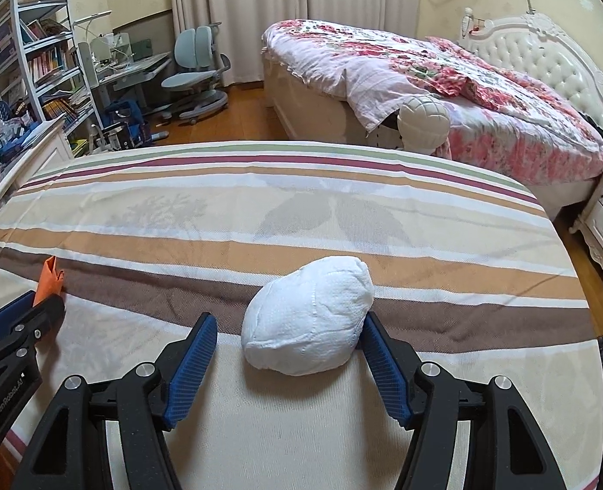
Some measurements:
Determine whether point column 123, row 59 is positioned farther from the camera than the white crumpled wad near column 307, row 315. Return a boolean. true
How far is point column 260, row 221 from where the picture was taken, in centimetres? 17.7 cm
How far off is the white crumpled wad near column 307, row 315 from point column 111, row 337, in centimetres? 11.7 cm
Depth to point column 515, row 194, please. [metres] 0.211 m
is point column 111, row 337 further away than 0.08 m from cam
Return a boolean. true
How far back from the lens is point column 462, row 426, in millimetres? 89 mm
